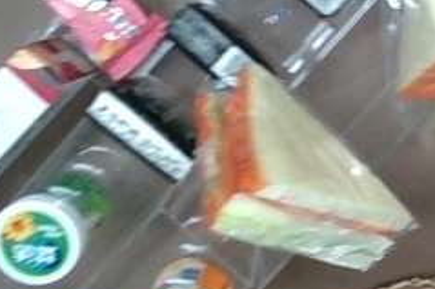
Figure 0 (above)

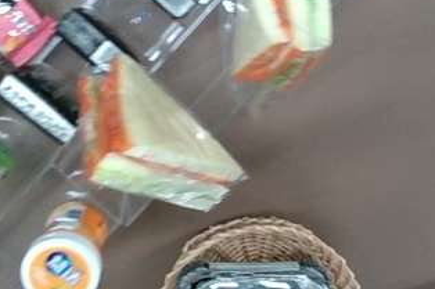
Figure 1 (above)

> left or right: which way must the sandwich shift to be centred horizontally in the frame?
right
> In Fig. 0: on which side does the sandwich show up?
right
